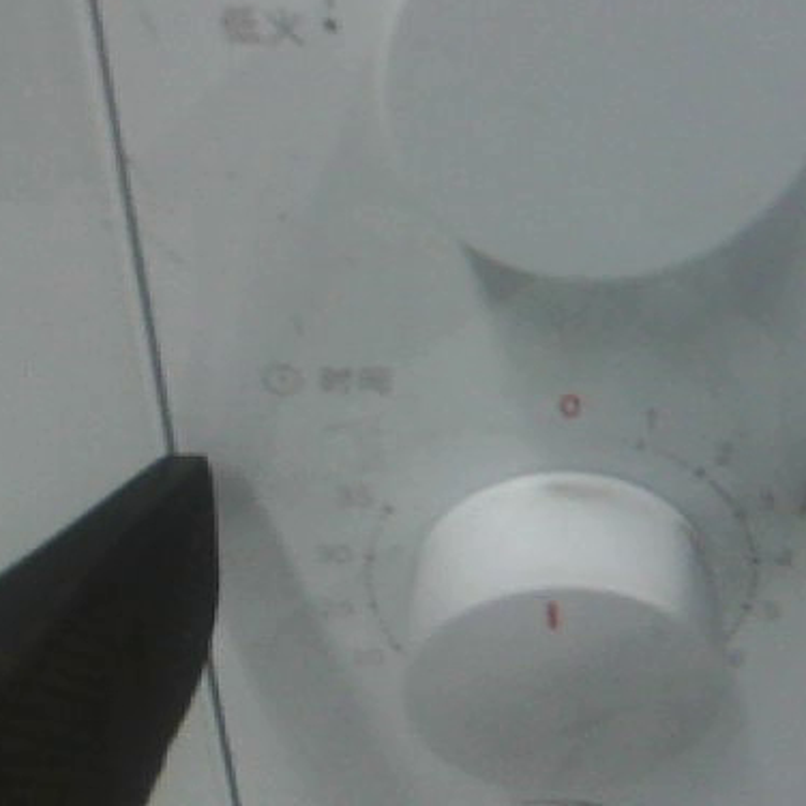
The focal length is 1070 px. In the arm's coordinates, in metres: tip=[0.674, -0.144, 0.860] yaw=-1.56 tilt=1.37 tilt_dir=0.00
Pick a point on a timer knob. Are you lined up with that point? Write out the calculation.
Timer knob: pixel (556, 601)
Going straight down, the gripper lands at: (536, 529)
Offset right in the picture ≈ 0.003 m
Offset up in the picture ≈ -0.008 m
Picture right, in the arm's axes = (cos(yaw), sin(yaw)) = (cos(-1.56), sin(-1.56)) = (0.011, -1.000)
Picture up, in the arm's axes = (-sin(yaw), cos(yaw)) = (1.000, 0.011)
Move = offset right × picture right + offset up × picture up = 0.003 × (0.011, -1.000) + (-0.008) × (1.000, 0.011) = (-0.008, -0.003) m
Target = tip + move = (0.674, -0.144) + (-0.008, -0.003) = (0.666, -0.147) m
Distance to move = √((-0.008)² + (-0.003)²) = 0.009 m
Lined up (within 0.02 m)? 0.009 < 0.02, so yes
